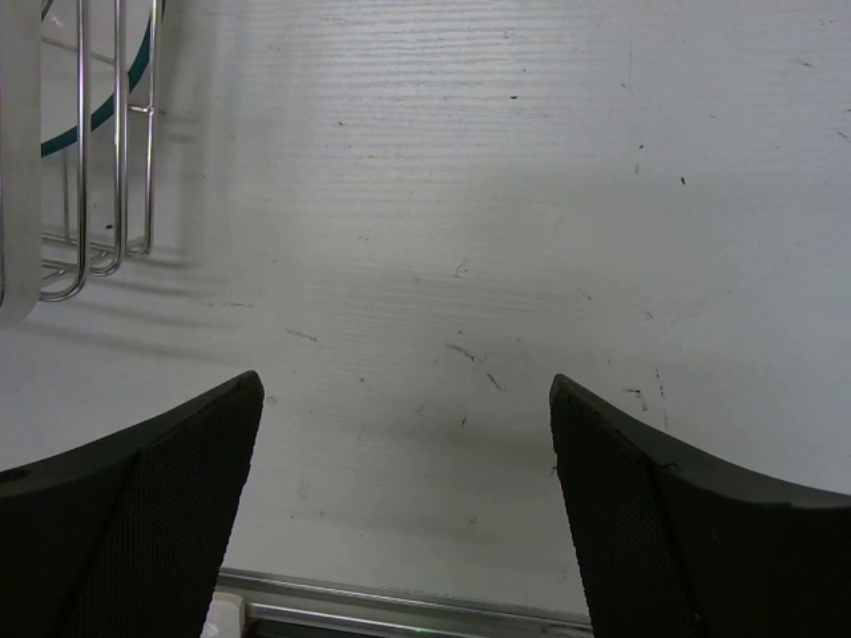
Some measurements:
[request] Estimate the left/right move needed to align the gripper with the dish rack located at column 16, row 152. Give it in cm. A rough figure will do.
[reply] From here, 11 centimeters left.
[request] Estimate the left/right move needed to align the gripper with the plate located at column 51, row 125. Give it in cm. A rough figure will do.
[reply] From here, 18 centimeters left.
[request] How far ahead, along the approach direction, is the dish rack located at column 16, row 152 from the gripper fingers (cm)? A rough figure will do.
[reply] 5 centimeters more.
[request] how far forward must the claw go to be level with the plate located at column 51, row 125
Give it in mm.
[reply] About 152 millimeters.
